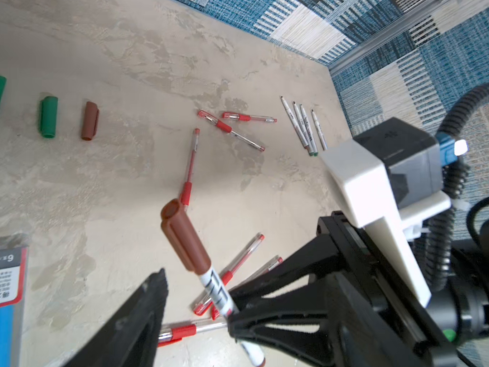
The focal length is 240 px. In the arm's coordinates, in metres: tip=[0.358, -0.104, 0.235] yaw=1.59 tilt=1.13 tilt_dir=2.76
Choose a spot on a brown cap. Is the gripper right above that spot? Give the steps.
Brown cap: pixel (184, 236)
Where the gripper would land: (109, 292)
Error right in the image ≈ -0.017 m, after correcting for the viewing angle (in raw pixels, the point is right of the landing spot)
Error up in the image ≈ 0.020 m
Image right, in the arm's axes = (cos(yaw), sin(yaw)) = (cos(1.59), sin(1.59)) = (-0.019, 1.000)
Image up, in the arm's axes = (-sin(yaw), cos(yaw)) = (-1.000, -0.019)
Move = error right * image right + error up * image up = -0.017 * (-0.019, 1.000) + 0.020 * (-1.000, -0.019) = (-0.020, -0.017) m
Target = tip + move = (0.358, -0.104) + (-0.020, -0.017) = (0.338, -0.121) m
Length of the move = sqrt((-0.020)^2 + (-0.017)^2) = 0.026 m
Lined up (within 0.02 m)? 0.026 >= 0.02, so no
